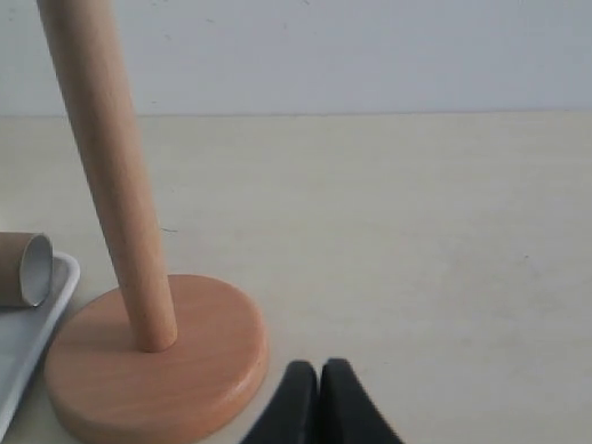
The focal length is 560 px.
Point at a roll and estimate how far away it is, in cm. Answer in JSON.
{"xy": [4, 265], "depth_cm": 35.5}
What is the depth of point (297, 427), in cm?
8.8
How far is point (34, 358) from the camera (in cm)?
34.1
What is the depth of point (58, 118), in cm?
66.5
